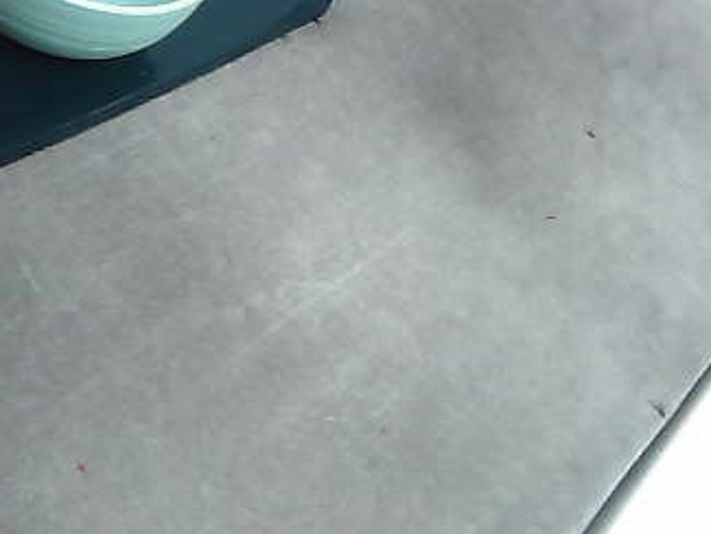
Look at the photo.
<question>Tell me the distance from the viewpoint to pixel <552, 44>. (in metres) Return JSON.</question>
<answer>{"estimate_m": 0.584}</answer>
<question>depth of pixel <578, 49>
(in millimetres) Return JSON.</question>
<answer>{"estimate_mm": 595}</answer>
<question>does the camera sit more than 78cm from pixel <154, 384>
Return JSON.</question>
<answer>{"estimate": false}</answer>
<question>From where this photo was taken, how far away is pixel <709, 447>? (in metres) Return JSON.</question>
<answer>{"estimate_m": 0.489}</answer>
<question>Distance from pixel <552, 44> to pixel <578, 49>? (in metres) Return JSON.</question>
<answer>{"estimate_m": 0.020}</answer>
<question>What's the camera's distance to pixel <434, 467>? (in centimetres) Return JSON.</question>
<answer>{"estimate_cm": 40.2}</answer>
